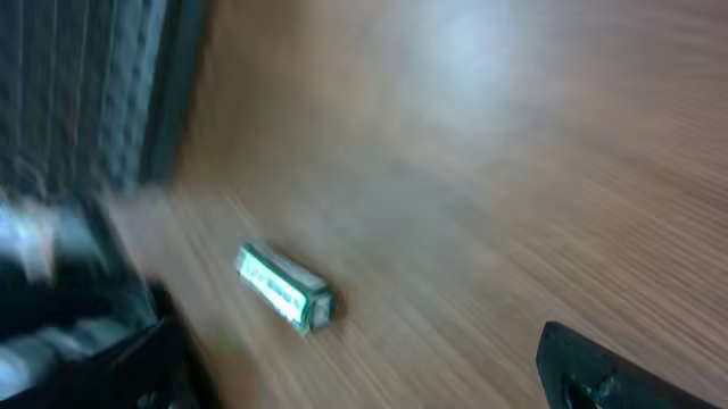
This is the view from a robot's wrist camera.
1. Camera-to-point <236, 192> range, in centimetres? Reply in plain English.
Seen from the camera, point <236, 192> lies at a depth of 38.1 cm.
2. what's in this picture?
A small green and white box sits on a brown wood-grain surface, with a dark ridged object at the upper left, dark clutter at the lower left and a black gripper tip at the bottom right.
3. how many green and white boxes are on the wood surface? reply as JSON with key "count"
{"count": 1}
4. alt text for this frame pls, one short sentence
A blurry view of a wooden surface with a small box on it and dark objects along the left edge.
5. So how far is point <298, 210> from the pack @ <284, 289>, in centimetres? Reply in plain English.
Measured point to point, point <298, 210> and the pack @ <284, 289> are 6.7 cm apart.
